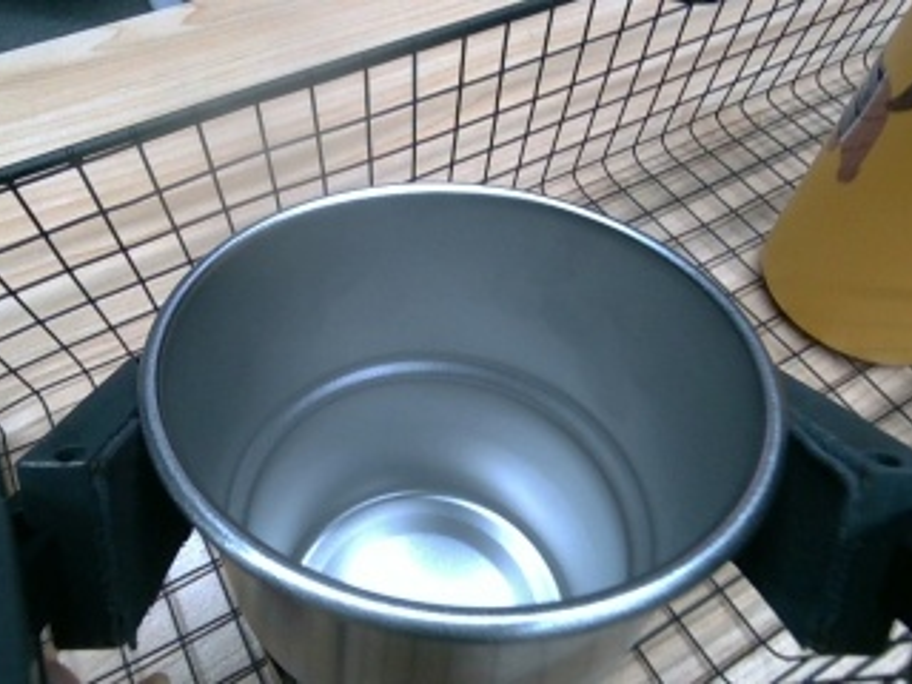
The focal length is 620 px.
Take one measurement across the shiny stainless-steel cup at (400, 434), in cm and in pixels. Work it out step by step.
Real span ≈ 6.8 cm
Endpoints: (146, 434), (779, 434)
Span in pixels = 779 - 146 = 633 px
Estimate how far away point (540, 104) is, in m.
0.238
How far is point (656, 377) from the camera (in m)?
0.090
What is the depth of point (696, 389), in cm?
8.3
